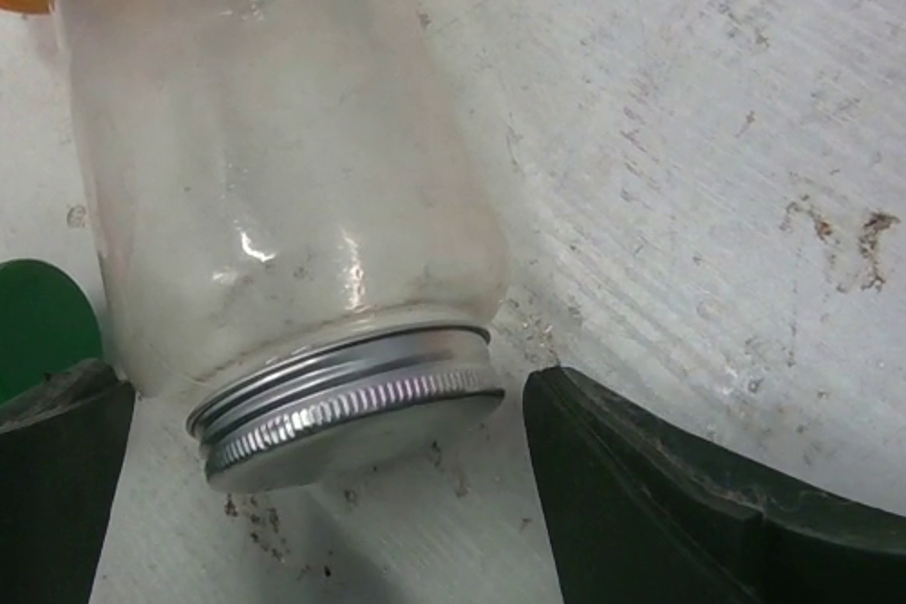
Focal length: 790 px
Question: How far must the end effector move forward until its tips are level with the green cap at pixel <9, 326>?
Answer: roughly 2.2 centimeters

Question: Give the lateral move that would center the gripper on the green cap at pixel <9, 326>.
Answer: 7.0 centimeters left

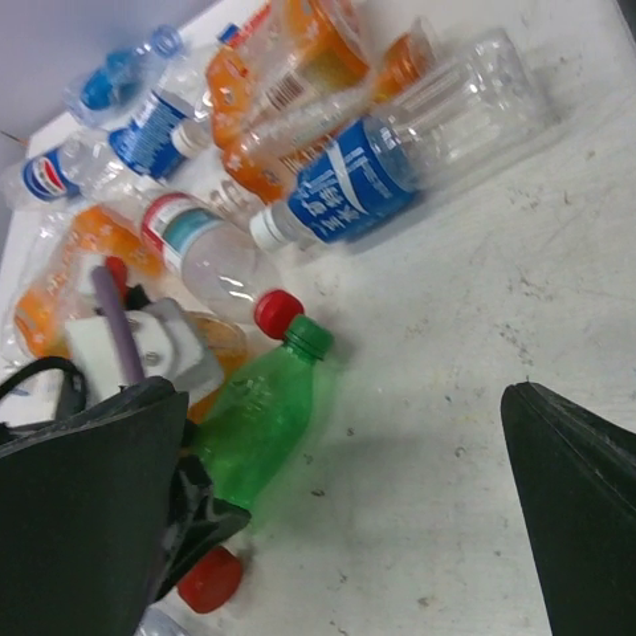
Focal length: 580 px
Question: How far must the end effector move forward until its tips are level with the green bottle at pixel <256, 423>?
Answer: roughly 10.0 centimeters

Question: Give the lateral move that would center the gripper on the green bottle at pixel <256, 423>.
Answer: 5.7 centimeters left

